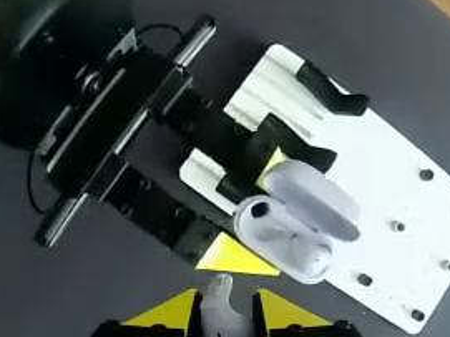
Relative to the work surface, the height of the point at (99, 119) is 0.173 m.
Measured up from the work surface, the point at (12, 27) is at 0.240 m.
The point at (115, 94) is 0.172 m above the work surface.
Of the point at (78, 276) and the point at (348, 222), the point at (78, 276) is lower.
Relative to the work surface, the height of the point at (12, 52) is 0.239 m.
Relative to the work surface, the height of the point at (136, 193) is 0.161 m.
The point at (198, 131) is 0.156 m above the work surface.
